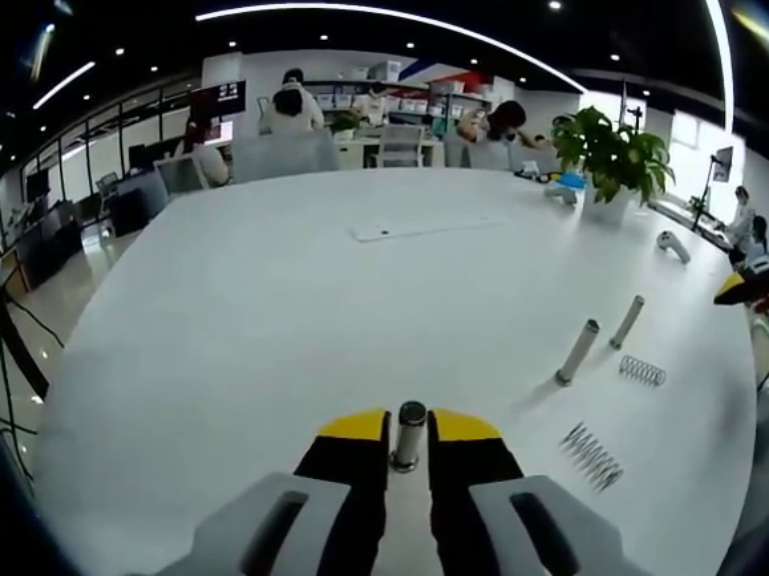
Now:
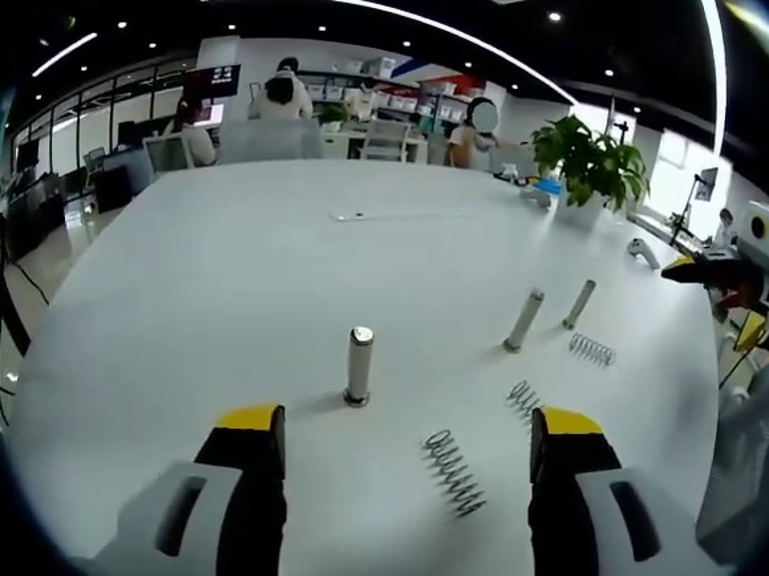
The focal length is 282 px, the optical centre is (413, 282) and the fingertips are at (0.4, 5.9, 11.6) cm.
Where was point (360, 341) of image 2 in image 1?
[408, 420]
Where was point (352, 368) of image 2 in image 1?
[401, 440]
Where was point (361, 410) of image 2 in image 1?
[410, 474]
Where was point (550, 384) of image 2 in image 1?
[603, 419]
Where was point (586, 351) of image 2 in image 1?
[636, 373]
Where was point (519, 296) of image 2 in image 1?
[562, 315]
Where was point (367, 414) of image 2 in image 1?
[417, 478]
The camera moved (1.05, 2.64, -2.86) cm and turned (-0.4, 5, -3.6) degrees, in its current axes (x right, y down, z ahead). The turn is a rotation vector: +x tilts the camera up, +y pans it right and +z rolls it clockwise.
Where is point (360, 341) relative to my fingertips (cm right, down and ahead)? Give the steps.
In image 1: (408, 420)
Lens distortion: too large to triangulate
Depth by eye: about 13.3 cm
Right of the camera = (x - centre x) * depth / focal length = (360 - 413) * 13.3 / 282 = -2.5 cm
Down from the camera = (y - centre y) * depth / focal length = (341 - 282) * 13.3 / 282 = 2.8 cm
Offset = (right, down, depth) - fingertips = (-2.5, 2.8, 13.3) - (0.4, 5.9, 11.6) = (-2.9, -3.1, 1.7) cm
Would the fingertips close on that exact spot? no
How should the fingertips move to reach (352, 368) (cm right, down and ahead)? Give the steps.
In image 1: (401, 440)
Lens distortion: too large to triangulate
Depth by eye: about 14.5 cm
Right of the camera: about -3.3 cm
Down from the camera: about 4.6 cm
Offset = (right, down, depth) - fingertips = (-3.3, 4.6, 14.5) - (0.4, 5.9, 11.6) = (-3.7, -1.3, 2.9) cm
Would the fingertips close on that exact spot? no
